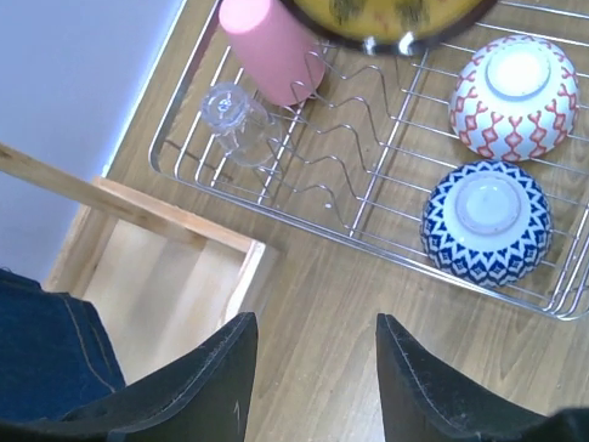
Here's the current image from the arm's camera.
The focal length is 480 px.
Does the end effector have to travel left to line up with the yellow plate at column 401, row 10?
no
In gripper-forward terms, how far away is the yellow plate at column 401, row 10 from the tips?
24.7 centimeters
